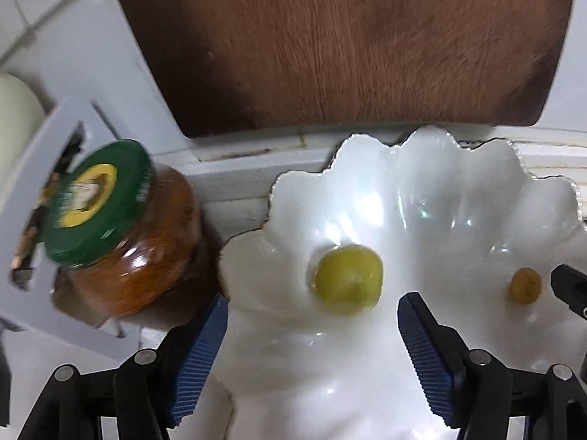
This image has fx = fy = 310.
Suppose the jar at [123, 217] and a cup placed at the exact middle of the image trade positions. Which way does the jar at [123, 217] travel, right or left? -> right
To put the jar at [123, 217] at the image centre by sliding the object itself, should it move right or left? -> right
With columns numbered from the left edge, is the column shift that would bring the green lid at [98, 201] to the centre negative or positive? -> positive
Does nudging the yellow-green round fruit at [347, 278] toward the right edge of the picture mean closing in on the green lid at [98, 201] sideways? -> no
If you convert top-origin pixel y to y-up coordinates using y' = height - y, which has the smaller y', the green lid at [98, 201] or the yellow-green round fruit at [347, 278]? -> the yellow-green round fruit
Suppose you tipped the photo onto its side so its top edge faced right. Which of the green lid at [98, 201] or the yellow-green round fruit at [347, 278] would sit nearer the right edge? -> the green lid
